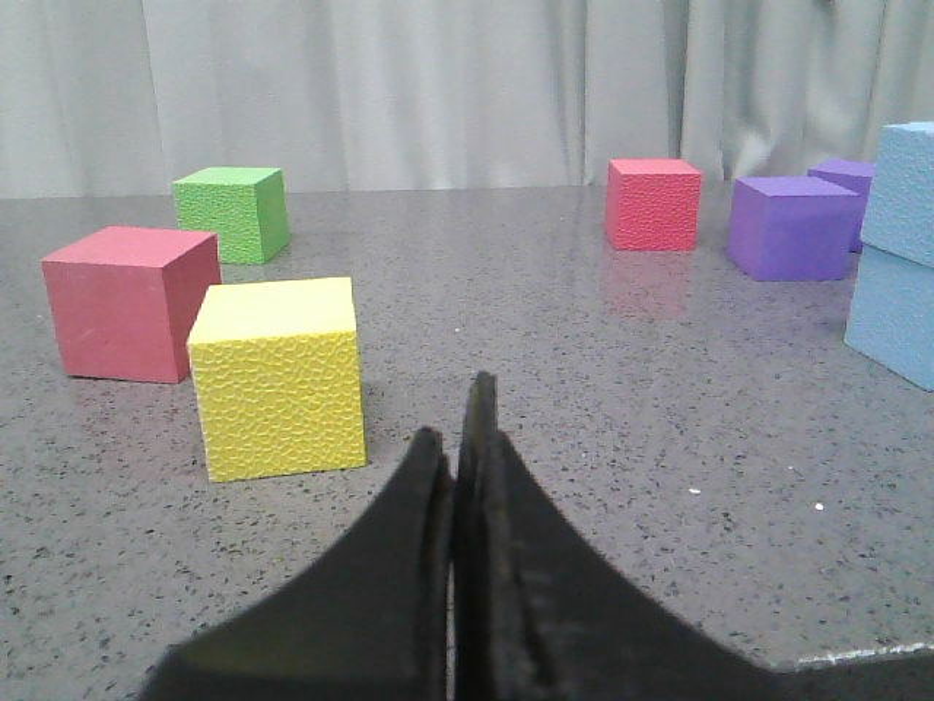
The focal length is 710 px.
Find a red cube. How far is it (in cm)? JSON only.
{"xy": [124, 288], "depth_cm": 33.8}
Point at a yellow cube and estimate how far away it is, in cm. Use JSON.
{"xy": [273, 351], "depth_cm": 26.2}
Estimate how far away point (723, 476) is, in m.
0.280
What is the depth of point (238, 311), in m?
0.280
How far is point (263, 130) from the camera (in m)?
0.744
